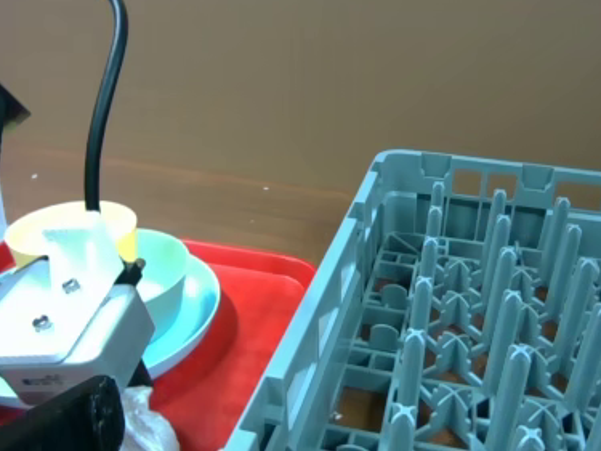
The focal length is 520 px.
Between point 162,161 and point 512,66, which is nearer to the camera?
point 512,66

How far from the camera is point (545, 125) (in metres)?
0.541

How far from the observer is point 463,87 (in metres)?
0.554

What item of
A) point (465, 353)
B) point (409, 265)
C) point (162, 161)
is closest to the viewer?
point (465, 353)

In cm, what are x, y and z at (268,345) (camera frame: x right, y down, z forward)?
(-2.2, 8.7, 38.8)

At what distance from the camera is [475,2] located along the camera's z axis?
51.4 centimetres

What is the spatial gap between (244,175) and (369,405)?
0.416 metres

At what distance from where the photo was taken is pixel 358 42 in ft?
1.881

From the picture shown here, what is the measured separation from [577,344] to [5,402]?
1.214ft

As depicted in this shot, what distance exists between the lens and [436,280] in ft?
1.429

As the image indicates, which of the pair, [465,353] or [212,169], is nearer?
[465,353]

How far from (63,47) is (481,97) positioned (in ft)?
1.744

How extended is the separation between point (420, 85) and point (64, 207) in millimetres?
377

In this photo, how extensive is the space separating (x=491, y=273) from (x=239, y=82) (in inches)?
15.27

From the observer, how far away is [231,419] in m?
0.328

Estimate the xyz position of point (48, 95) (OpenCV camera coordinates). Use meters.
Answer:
(-0.335, -0.176, 0.745)

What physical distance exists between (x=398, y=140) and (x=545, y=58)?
185 millimetres

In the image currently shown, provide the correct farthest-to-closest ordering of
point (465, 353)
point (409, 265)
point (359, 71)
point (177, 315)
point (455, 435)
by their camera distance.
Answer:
1. point (359, 71)
2. point (409, 265)
3. point (177, 315)
4. point (465, 353)
5. point (455, 435)

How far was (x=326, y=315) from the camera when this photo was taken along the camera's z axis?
283mm

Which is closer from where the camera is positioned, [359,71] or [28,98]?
[359,71]

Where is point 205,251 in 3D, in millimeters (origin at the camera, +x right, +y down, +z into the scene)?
(-85, 23, 496)

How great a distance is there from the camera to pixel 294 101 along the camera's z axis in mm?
629

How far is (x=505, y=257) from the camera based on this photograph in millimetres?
369
